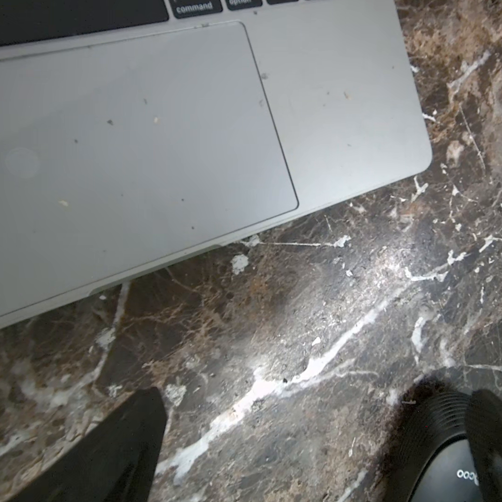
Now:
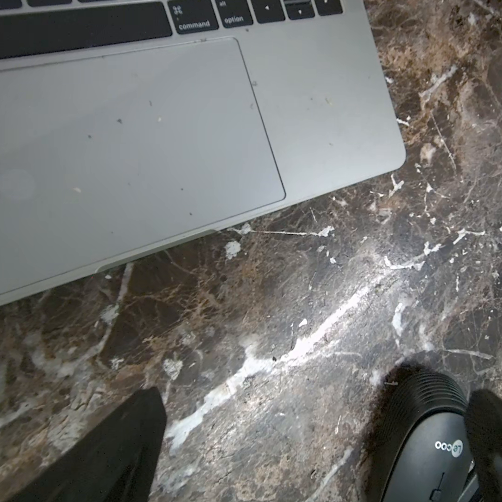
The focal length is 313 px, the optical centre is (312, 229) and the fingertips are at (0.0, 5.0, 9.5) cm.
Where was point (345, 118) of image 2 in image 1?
[365, 114]
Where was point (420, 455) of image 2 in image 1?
[441, 483]
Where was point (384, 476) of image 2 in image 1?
[402, 501]
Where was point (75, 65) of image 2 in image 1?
[57, 57]
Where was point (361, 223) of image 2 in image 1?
[380, 231]
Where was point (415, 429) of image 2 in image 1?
[437, 456]
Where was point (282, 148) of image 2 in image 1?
[295, 149]
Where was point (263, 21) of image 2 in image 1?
[274, 2]
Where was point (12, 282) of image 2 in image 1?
out of view
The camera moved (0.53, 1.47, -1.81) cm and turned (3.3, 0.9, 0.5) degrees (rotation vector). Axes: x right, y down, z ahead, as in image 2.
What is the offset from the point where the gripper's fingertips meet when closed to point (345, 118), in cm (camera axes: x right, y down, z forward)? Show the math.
Same point in image 1: (365, 114)
Lens distortion: small
Corrected for the turn = (365, 114) rotated by (-3.3, -0.9, -0.5) degrees = (358, 134)
Disparity in y = 134 - 118 = 16 px
Pixels from centre = 134 - 229 = -95 px
Depth = (focal length * move down - pixels from centre * move ahead) / disparity = (313 * 1.47 - (-95) * (-1.81)) / 16 = (460.11 - 171.95) / 16 = 288.16 / 16 = 18.0 cm
Right of the camera: about 1.9 cm
Down from the camera: about -6.0 cm
From the fingertips = (right, down, depth) - fingertips = (1.9, -6.0, 18.0) - (0.0, 5.0, 9.5) = (1.9, -11.0, 8.5) cm
Between the fingers? no
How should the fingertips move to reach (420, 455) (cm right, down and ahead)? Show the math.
Same point in image 1: (441, 483)
Lens distortion: small
Corrected for the turn = (441, 483) rotated by (-3.3, -0.9, -0.5) degrees = (444, 511)
Disparity in y = 511 - 455 = 56 px
Pixels from centre = 511 - 229 = 282 px
Depth = (focal length * move down - pixels from centre * move ahead) / disparity = (313 * 1.47 - 282 * (-1.81)) / 56 = (460.11 - (-510.42)) / 56 = 970.53 / 56 = 17.3 cm
Right of the camera: about 6.0 cm
Down from the camera: about 11.7 cm
From the fingertips = (right, down, depth) - fingertips = (6.0, 11.7, 17.3) - (0.0, 5.0, 9.5) = (6.0, 6.7, 7.8) cm
Between the fingers? no
